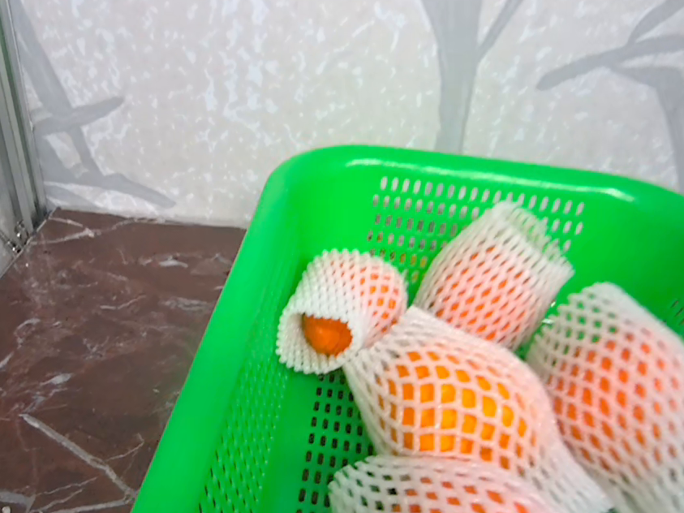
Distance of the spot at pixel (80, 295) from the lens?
0.384 metres, roughly.
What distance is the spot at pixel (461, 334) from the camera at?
Around 0.283 metres.
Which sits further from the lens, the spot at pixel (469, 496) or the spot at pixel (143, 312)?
My answer is the spot at pixel (143, 312).
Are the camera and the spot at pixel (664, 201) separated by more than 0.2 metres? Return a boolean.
True
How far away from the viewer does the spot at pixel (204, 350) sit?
It's about 0.214 metres away.
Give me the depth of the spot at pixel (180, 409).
It's 0.188 metres away.
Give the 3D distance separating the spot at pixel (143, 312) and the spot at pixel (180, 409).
It comes to 0.210 metres.
